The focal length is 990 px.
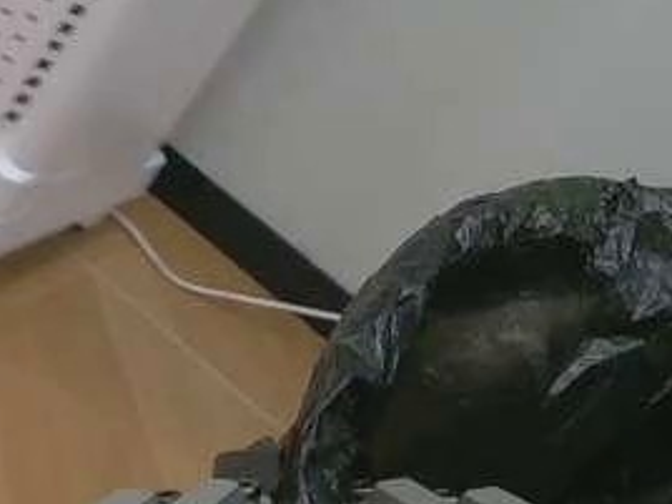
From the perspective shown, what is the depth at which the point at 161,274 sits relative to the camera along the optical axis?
0.99 m

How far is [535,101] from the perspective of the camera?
1022 mm

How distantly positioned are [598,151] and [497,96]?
114 millimetres

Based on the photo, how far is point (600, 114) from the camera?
3.320 feet

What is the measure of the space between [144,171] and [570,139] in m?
0.43

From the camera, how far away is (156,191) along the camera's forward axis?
44.02 inches

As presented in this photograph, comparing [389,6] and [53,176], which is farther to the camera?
[389,6]

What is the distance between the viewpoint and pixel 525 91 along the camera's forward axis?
1.02 m

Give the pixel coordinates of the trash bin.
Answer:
(638,379)

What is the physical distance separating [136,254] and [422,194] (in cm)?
30.9

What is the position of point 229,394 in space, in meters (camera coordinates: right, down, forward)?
(-0.097, 0.129, 0.887)

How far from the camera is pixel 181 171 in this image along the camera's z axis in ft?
3.65

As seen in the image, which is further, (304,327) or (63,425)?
(304,327)

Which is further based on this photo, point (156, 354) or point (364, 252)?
point (364, 252)

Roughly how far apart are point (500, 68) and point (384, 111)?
0.412 feet

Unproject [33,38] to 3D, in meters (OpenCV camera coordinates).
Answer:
(-0.191, -0.135, 0.608)

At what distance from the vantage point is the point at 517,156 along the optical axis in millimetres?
1037

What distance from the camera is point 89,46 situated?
2.014ft
